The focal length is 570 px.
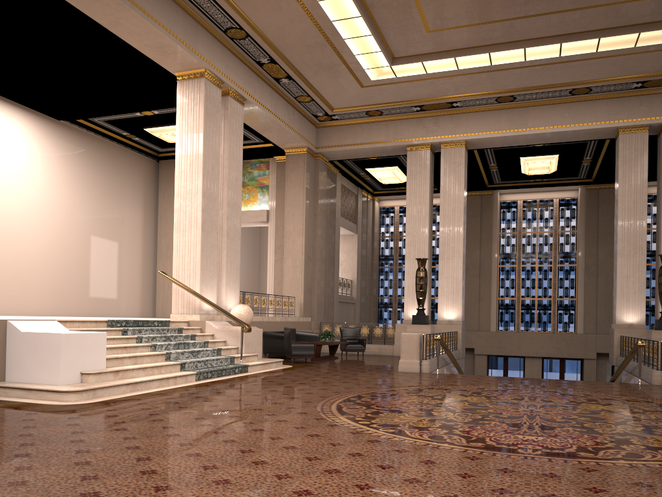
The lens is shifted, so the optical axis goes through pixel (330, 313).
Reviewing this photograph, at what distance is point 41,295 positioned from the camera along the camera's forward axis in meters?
15.2

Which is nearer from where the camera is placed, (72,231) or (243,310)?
(243,310)

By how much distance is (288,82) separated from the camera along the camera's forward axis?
14919mm

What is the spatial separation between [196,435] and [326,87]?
41.3 feet

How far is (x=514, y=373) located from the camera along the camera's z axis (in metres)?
22.7

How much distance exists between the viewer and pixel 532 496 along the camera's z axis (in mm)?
3506

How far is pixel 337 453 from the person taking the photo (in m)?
4.51

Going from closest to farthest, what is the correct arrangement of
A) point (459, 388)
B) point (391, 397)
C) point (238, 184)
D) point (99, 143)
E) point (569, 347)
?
point (391, 397) → point (459, 388) → point (238, 184) → point (99, 143) → point (569, 347)

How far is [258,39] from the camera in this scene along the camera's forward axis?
12634 millimetres

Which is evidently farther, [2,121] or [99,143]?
[99,143]

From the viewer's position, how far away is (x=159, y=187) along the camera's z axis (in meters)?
19.5

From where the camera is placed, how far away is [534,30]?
12398 millimetres

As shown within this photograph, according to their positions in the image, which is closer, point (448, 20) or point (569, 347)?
point (448, 20)

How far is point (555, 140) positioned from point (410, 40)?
5984 millimetres

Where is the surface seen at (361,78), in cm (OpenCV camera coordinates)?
(78, -610, 1479)

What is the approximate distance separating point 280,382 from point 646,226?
446 inches

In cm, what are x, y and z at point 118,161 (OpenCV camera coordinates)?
(-667, -479, 1789)

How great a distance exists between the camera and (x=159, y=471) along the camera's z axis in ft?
12.8

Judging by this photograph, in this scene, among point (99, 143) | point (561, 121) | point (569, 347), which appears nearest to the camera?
point (561, 121)

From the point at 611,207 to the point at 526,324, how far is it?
5392mm

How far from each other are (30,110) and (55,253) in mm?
3723

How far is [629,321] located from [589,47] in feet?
22.8

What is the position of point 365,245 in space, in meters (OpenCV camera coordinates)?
(1.45, -2.85, 23.80)
